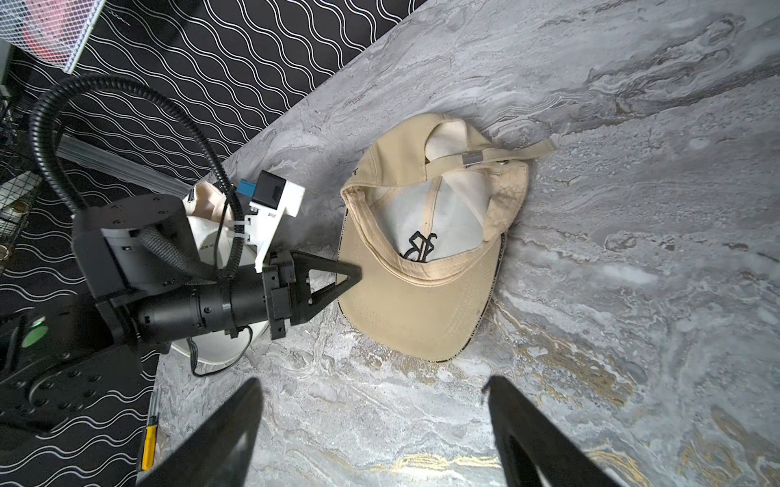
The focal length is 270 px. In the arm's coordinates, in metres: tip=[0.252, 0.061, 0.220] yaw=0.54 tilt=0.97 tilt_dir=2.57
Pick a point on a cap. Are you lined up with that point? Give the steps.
Cap: at (422, 303)
Spot straight below the gripper: (501, 367)
Error right in the picture ≈ -0.074 m
Error up in the picture ≈ 0.062 m
Picture right, in the arm's axes = (cos(yaw), sin(yaw)) = (cos(0.54), sin(0.54)) = (0.858, 0.514)
Picture up, in the arm's axes = (-sin(yaw), cos(yaw)) = (-0.514, 0.858)
Move = error right * picture right + error up * picture up = -0.074 * (0.858, 0.514) + 0.062 * (-0.514, 0.858) = (-0.095, 0.015) m
New position = tip + move = (0.252, 0.061) + (-0.095, 0.015) = (0.157, 0.076) m
Distance to move = sqrt((-0.095)^2 + 0.015^2) = 0.096 m
Lined up (within 0.02 m)? 0.096 >= 0.02, so no
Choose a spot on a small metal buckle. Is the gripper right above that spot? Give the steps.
Small metal buckle: at (472, 158)
Spot straight below the gripper: (501, 367)
Error right in the picture ≈ 0.008 m, after correcting for the viewing angle (in raw pixels, the point is left of the landing spot)
Error up in the picture ≈ 0.194 m
Picture right, in the arm's axes = (cos(yaw), sin(yaw)) = (cos(0.54), sin(0.54)) = (0.858, 0.514)
Picture up, in the arm's axes = (-sin(yaw), cos(yaw)) = (-0.514, 0.858)
Move = error right * picture right + error up * picture up = 0.008 * (0.858, 0.514) + 0.194 * (-0.514, 0.858) = (-0.093, 0.171) m
New position = tip + move = (0.252, 0.061) + (-0.093, 0.171) = (0.159, 0.232) m
Distance to move = sqrt((-0.093)^2 + 0.171^2) = 0.195 m
Lined up (within 0.02 m)? 0.195 >= 0.02, so no
